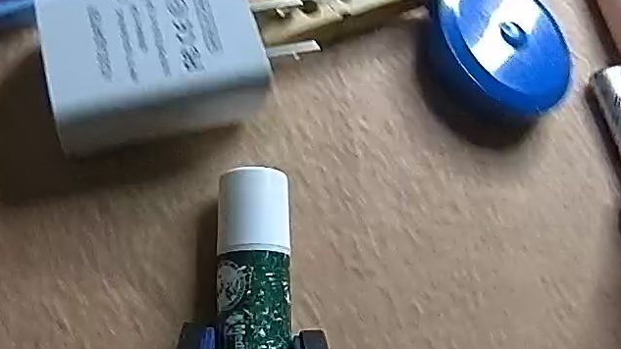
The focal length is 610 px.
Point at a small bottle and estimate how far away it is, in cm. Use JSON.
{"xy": [251, 195], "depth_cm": 12.8}
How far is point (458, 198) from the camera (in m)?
0.157
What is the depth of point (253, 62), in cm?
12.7
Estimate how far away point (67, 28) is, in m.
0.121
